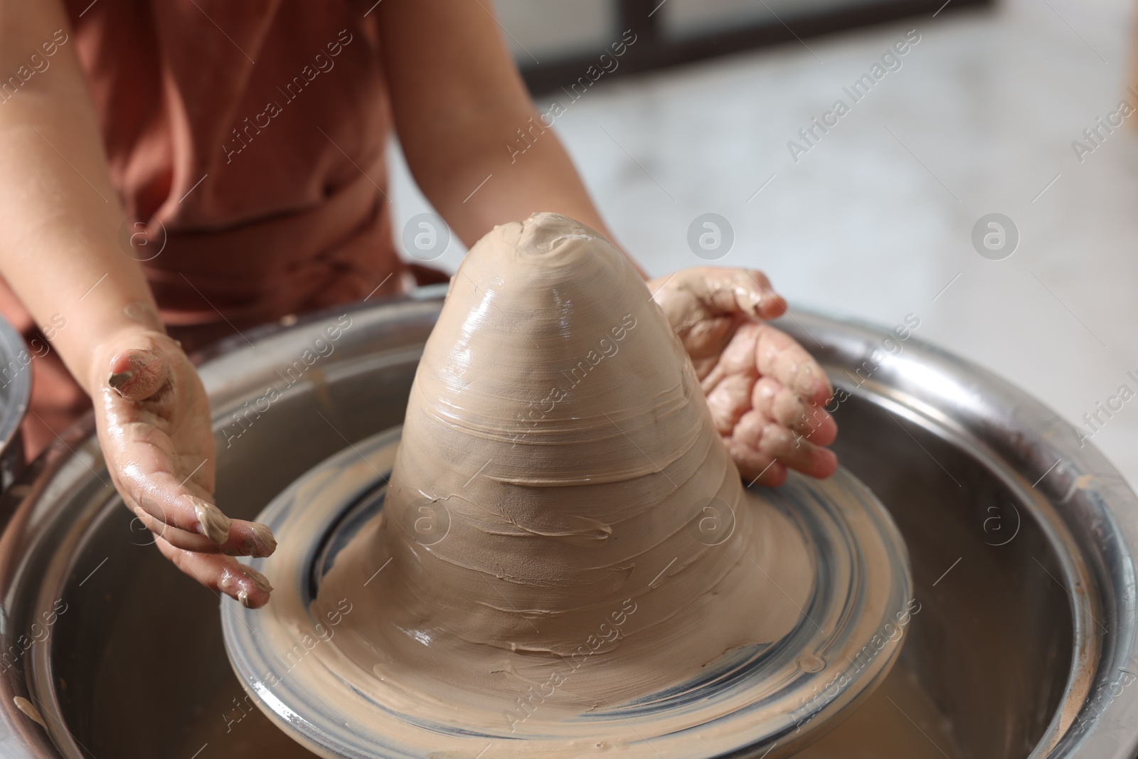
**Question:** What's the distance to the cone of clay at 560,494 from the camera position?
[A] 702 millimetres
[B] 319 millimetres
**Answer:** A

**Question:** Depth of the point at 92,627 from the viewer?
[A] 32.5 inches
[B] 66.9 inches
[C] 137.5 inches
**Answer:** A

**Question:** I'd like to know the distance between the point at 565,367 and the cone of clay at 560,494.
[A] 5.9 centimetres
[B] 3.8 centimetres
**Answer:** A

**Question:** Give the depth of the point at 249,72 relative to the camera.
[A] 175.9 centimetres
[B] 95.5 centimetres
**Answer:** B

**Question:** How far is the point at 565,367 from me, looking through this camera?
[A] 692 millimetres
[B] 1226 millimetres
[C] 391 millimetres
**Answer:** A

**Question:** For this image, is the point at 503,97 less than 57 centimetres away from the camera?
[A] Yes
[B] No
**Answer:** B

